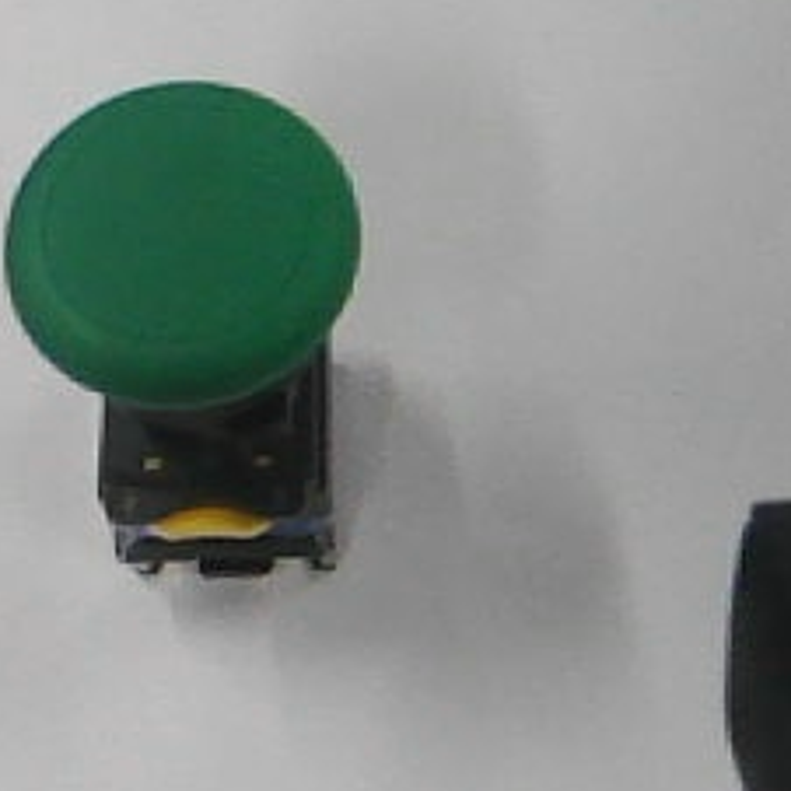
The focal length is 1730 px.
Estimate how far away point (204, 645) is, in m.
0.236
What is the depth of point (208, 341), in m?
0.180
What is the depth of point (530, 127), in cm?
27.3
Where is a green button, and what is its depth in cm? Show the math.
Pixel: (180, 236)
Edges: (8, 246), (358, 246)
Span in pixels = 358 - 8 = 350 px
Physical span ≈ 3.7 cm
Depth = focal length * physical span / span in pixels = 1730 * 3.7 / 350 = 18.3 cm
